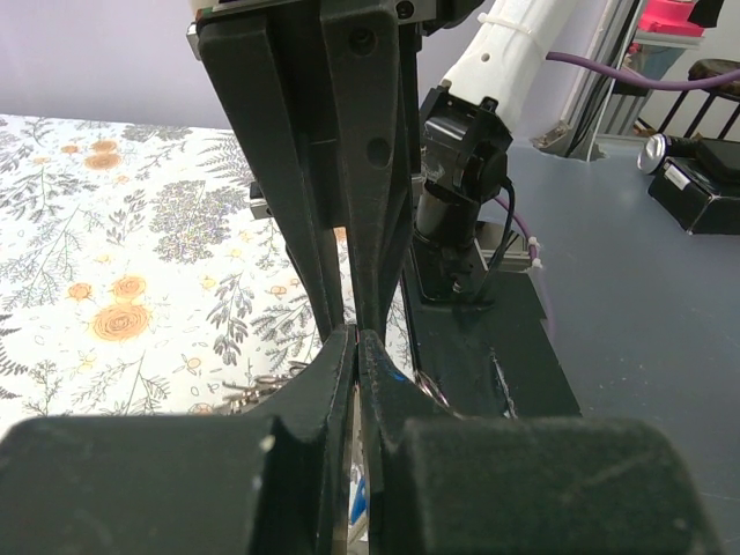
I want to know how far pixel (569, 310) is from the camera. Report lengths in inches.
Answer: 16.7 inches.
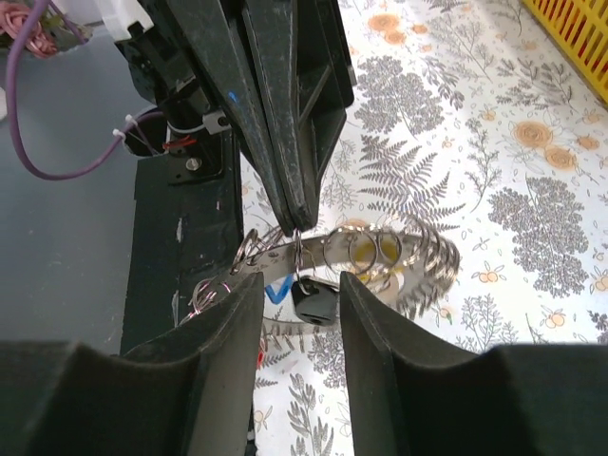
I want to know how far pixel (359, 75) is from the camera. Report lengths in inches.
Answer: 19.7 inches.
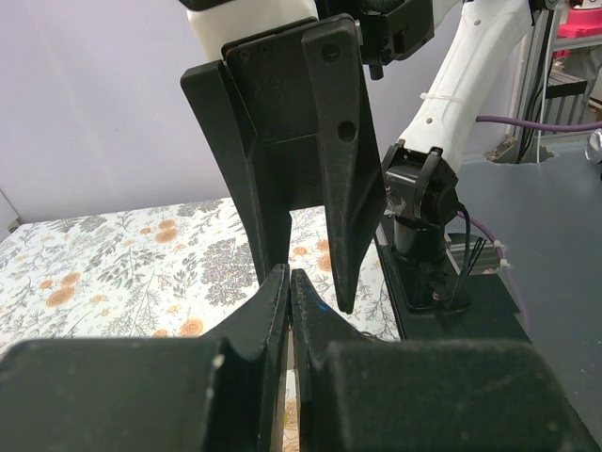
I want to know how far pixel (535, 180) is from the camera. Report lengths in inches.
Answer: 23.7 inches.
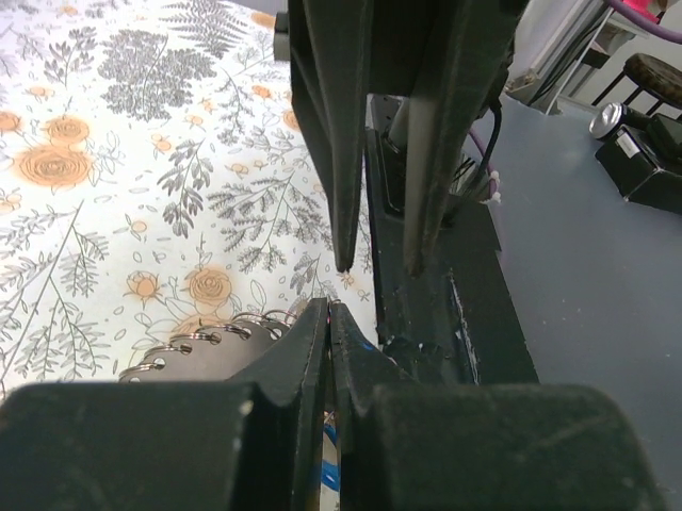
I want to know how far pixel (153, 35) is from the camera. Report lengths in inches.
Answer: 16.9 inches.
